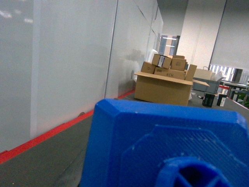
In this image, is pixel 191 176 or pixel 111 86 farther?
pixel 111 86

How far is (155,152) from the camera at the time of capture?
0.064m

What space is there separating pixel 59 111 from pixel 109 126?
2.441ft

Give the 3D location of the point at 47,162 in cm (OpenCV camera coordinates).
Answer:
(-25.4, 20.8, 48.8)

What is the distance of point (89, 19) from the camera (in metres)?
0.808

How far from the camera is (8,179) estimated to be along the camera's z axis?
41.0 centimetres

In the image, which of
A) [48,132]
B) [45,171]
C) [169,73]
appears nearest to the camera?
[45,171]

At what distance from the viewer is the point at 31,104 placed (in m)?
0.580

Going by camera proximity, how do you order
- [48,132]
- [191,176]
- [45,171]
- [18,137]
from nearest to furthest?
[191,176], [45,171], [18,137], [48,132]

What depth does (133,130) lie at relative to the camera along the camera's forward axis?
2.51 inches

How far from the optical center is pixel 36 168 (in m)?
0.460

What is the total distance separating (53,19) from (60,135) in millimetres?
459

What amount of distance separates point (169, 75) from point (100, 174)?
1361mm

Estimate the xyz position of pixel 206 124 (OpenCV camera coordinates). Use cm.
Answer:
(3.4, 1.2, 6.7)

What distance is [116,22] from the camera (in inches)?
43.41

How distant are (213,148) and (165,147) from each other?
0.069 feet

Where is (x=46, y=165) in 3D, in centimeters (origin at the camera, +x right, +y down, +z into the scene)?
(-25.1, 21.1, 47.9)

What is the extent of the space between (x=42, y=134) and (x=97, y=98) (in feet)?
1.575

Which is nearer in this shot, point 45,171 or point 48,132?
point 45,171

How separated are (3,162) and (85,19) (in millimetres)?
673

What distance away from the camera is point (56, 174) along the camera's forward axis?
0.450 m

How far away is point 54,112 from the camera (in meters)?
0.708

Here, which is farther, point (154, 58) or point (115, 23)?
point (154, 58)
